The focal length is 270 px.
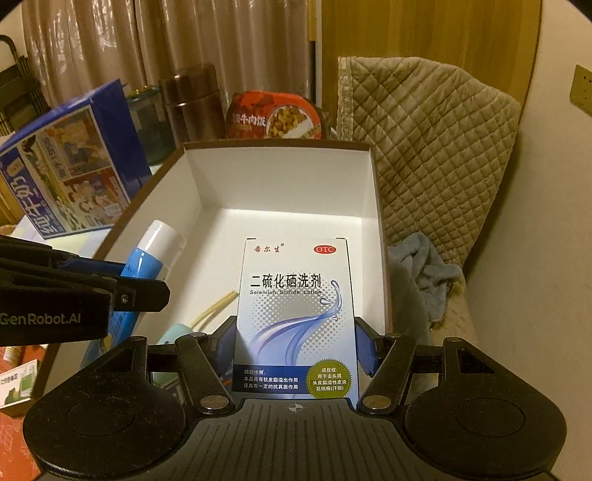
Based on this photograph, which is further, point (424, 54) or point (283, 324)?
point (424, 54)

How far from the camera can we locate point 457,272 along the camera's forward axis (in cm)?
57.4

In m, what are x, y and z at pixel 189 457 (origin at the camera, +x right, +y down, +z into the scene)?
(-0.019, 0.037, 0.039)

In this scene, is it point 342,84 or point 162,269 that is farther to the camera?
point 342,84

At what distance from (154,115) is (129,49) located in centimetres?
112.6

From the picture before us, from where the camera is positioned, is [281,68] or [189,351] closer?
[189,351]

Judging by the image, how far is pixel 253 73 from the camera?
111.6 centimetres

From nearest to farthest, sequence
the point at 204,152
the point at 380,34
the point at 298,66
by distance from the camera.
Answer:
1. the point at 204,152
2. the point at 380,34
3. the point at 298,66

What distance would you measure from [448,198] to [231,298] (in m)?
0.53

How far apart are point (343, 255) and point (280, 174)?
0.756 feet

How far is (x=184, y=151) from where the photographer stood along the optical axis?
330 mm

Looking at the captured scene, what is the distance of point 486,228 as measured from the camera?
66.7cm

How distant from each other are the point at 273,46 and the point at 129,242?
1258 millimetres

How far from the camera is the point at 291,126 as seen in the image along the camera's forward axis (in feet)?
1.42

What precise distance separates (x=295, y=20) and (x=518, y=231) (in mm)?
1247

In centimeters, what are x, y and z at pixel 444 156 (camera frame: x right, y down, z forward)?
(31.7, -21.2, 50.1)

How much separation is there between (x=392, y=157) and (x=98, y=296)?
21.31 inches

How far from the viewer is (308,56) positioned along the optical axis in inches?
41.13

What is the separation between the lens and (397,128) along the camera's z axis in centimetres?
47.1

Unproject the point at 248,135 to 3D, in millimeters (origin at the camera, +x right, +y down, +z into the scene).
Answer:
(-87, -226, 483)

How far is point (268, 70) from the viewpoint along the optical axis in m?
1.12

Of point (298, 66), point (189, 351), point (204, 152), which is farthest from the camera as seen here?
point (298, 66)

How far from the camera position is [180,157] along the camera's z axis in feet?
1.06
